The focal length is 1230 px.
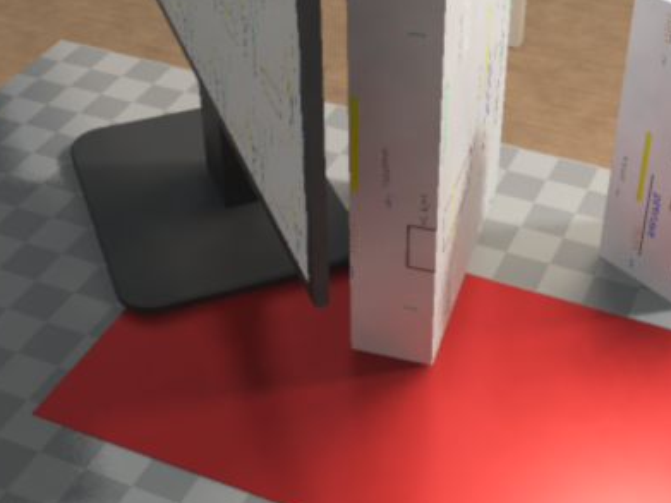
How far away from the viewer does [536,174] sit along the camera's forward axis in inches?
35.77

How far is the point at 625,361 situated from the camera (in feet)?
2.47

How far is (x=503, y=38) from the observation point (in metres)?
0.80

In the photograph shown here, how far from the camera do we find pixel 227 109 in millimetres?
728

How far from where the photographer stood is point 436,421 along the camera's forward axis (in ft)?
2.35

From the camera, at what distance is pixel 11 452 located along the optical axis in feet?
2.32

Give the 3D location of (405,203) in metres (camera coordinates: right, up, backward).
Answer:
(0.039, 0.027, -0.681)

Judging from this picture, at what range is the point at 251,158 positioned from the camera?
0.69 m

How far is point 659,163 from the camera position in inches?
29.55

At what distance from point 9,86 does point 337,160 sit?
0.966ft

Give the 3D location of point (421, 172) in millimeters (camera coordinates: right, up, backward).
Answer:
(47, 43, -665)

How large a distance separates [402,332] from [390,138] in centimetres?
13.9

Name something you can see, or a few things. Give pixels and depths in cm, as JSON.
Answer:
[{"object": "monitor", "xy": [246, 47], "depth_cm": 64.2}, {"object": "box", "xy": [426, 55], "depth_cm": 61.9}]
